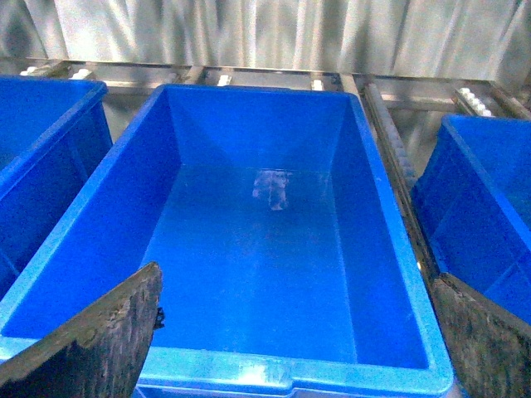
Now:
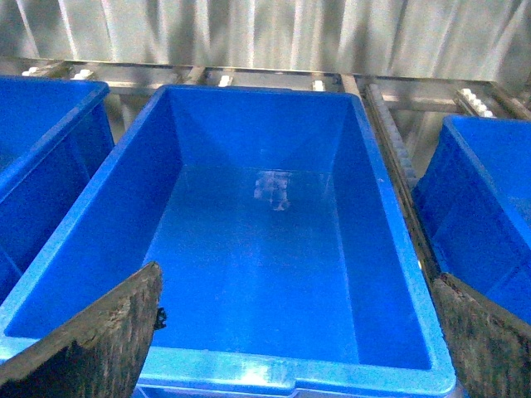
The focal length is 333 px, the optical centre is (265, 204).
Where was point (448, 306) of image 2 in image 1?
on the gripper
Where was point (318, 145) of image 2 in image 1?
[317, 145]
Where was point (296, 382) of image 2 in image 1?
[293, 382]
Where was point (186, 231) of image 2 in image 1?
[184, 231]
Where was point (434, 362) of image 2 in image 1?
[431, 362]
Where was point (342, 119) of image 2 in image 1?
[341, 119]
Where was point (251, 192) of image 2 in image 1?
[250, 192]
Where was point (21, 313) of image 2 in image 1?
[18, 312]
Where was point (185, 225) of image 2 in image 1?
[184, 225]
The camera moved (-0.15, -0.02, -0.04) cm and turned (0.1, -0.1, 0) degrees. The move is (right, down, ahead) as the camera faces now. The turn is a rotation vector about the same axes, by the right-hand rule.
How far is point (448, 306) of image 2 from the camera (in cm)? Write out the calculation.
In image 1: it moves with the camera, so can't triangulate
Estimated depth ≈ 9.1 cm
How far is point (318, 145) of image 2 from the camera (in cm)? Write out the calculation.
In image 1: (317, 145)
Lens distortion: small
With the camera's turn undone = (317, 145) rotated by (-0.1, 0.1, 0) degrees = (318, 146)
Disparity in y = 146 − 145 = 1 px, too small to triangulate
Estimated depth ≈ 65.0 cm
